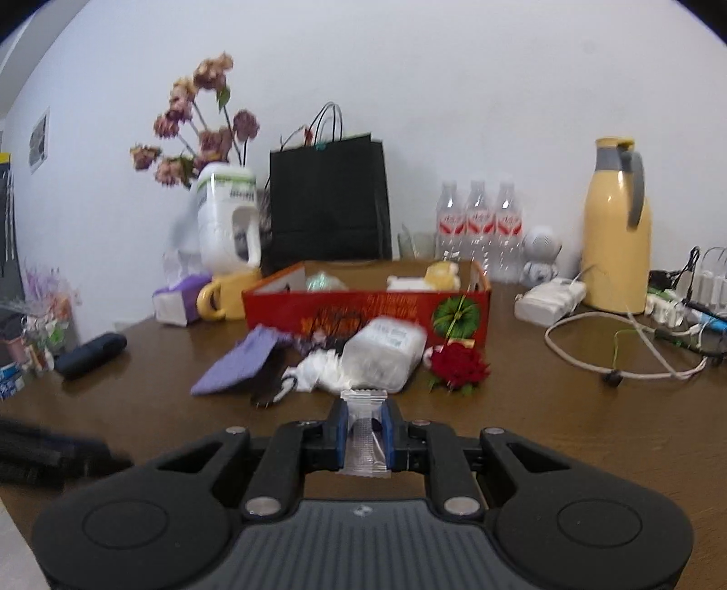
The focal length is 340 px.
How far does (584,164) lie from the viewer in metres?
0.58

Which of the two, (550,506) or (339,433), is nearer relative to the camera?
(550,506)

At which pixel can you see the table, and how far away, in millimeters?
(568,427), 238 millimeters

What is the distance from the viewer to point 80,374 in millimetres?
378

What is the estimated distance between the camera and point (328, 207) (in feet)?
2.22

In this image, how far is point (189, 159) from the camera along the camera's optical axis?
68.0 cm

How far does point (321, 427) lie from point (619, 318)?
551mm

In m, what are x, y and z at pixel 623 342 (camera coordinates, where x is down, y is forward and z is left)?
(0.022, 0.367, -0.358)

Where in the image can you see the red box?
(364, 311)

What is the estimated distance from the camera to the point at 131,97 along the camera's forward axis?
809mm

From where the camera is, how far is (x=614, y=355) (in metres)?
0.34

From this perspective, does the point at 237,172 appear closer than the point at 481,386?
No

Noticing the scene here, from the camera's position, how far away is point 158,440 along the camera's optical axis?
256mm

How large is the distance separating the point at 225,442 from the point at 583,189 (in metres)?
0.82

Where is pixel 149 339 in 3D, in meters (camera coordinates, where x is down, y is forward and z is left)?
(0.022, 0.513, 0.381)

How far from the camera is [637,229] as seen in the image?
0.41m

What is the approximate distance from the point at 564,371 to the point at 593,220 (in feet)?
1.09

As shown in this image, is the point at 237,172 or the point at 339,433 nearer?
the point at 339,433

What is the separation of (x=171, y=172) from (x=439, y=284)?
2.072ft
